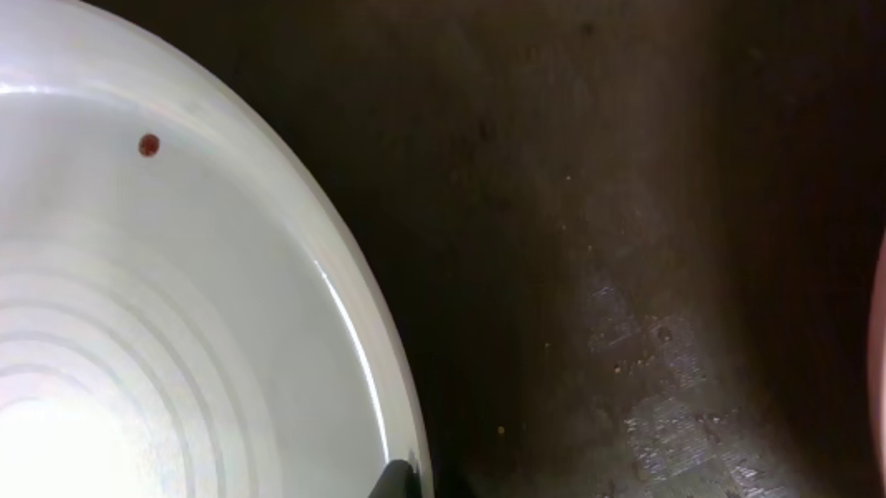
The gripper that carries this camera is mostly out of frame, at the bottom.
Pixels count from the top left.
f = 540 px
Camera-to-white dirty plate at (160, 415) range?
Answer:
Close to 4 inches.
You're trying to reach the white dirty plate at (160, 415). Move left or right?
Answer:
Should be left.
